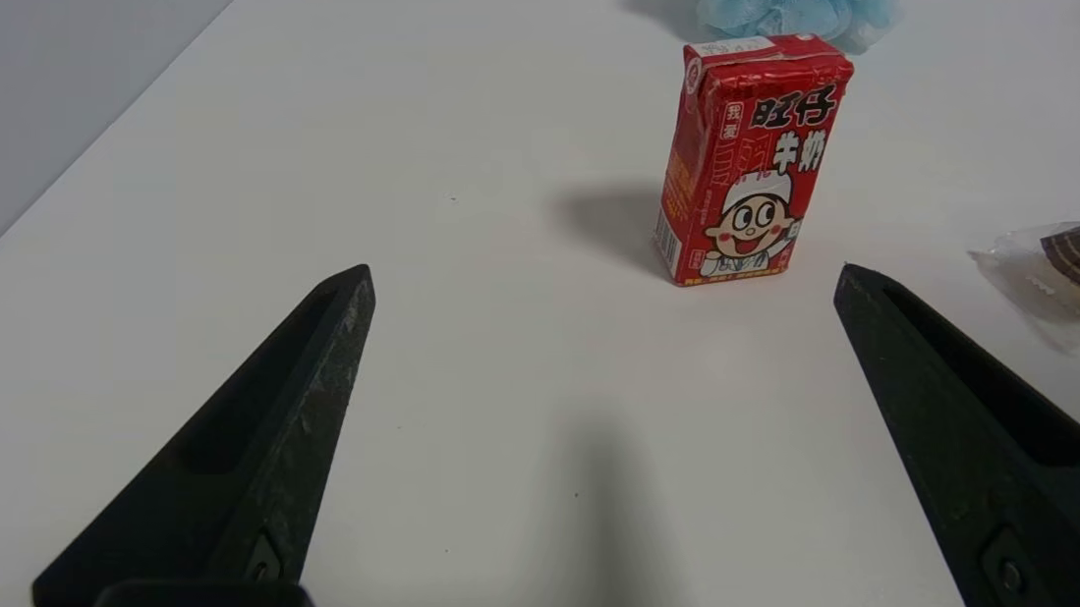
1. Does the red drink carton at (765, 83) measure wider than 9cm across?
No
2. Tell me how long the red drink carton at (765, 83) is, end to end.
My estimate is 8.8cm.
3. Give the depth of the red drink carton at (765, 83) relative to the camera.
Around 19.3cm.
